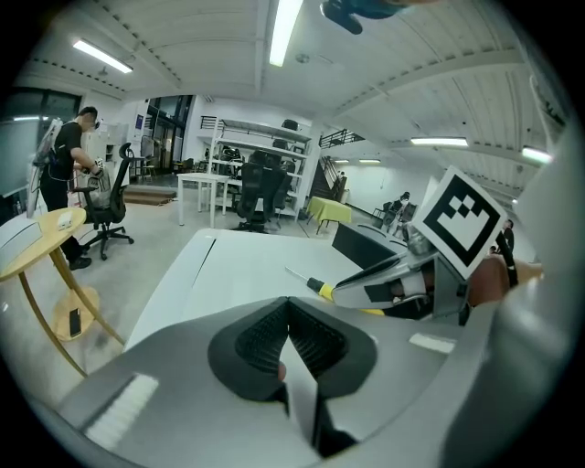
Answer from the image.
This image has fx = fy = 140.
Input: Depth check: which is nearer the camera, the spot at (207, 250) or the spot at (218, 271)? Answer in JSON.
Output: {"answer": "spot at (218, 271)"}
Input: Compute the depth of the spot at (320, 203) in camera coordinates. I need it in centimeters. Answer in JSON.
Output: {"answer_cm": 255.9}
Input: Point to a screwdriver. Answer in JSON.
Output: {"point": [315, 286]}
